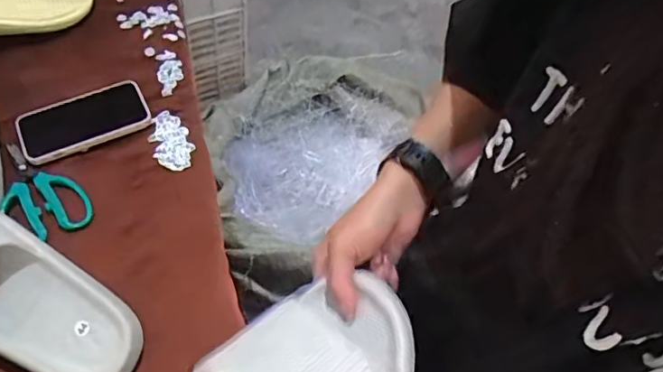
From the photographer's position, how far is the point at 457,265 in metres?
0.362

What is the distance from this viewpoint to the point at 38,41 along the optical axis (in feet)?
2.145

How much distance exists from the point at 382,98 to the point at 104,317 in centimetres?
84.9

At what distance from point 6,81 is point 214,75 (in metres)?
0.505

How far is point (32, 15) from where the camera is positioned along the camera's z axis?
2.104 feet

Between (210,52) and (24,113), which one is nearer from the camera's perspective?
(24,113)

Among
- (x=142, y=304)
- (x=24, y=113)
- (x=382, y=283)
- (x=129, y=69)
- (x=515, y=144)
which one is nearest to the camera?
(x=515, y=144)

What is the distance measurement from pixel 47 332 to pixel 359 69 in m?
1.330

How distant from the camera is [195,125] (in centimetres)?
61.5

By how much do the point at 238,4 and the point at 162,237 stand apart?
1.960 ft

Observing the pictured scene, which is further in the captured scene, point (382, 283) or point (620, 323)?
point (382, 283)

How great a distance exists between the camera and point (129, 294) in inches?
19.58

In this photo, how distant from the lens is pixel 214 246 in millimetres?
549

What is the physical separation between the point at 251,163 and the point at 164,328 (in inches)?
20.08

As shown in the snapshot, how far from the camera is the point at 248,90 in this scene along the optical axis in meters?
1.115

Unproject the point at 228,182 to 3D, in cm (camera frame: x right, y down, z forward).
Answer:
(-18.5, -0.5, 90.7)

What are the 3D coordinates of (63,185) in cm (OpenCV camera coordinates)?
(-29.9, -0.1, 54.5)

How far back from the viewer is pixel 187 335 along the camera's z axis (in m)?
0.507

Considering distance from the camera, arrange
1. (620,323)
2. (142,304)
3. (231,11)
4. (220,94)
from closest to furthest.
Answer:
(620,323)
(142,304)
(231,11)
(220,94)

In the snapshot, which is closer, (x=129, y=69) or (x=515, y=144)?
(x=515, y=144)

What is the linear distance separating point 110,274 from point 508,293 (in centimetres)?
37.7

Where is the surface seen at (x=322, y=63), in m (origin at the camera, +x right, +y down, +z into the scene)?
(-0.026, -0.274, 1.195)

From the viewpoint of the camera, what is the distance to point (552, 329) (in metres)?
0.298
